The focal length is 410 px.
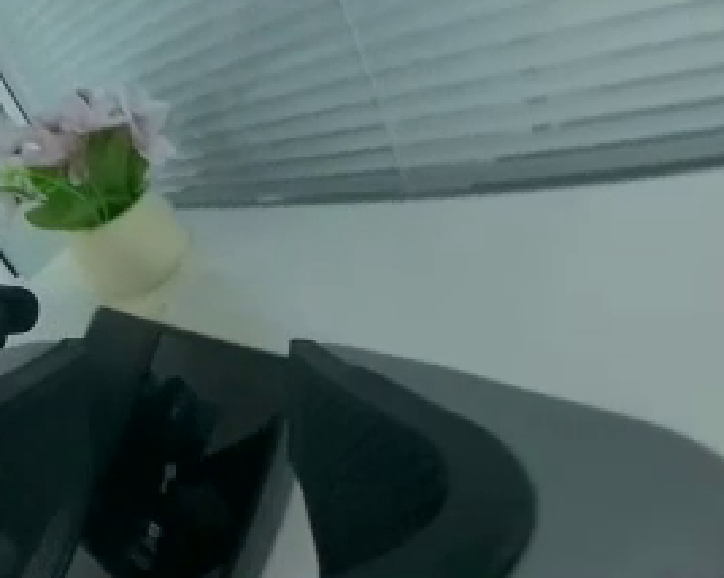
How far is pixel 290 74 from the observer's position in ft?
1.084

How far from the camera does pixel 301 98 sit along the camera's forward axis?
34.8cm

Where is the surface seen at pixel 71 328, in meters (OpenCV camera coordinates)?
(-0.279, 0.060, 0.356)

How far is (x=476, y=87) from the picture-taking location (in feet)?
1.008

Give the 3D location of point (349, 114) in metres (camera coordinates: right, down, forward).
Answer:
(-0.004, -0.150, 0.350)

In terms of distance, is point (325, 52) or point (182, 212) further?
point (182, 212)

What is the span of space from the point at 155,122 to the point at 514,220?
30.7 cm

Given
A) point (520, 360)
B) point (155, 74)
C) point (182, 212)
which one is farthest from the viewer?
point (182, 212)

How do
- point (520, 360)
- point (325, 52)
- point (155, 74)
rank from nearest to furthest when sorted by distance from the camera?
point (520, 360)
point (325, 52)
point (155, 74)

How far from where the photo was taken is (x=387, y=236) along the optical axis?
352 mm

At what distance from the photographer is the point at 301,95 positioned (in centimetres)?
34.6

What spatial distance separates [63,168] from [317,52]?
261 millimetres

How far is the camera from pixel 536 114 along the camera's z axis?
314 mm

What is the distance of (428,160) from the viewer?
1.213 ft

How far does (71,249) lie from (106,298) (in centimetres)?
6.3

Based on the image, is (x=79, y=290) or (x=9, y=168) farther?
(x=79, y=290)

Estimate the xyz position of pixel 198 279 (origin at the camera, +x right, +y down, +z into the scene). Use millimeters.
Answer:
(-147, -3, 368)

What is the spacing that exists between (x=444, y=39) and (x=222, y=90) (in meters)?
0.217

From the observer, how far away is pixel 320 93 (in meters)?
0.340

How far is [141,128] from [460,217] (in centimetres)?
27.3

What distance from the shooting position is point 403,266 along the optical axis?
0.329m

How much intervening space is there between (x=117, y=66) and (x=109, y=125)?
15.8cm

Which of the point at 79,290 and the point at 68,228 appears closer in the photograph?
the point at 68,228
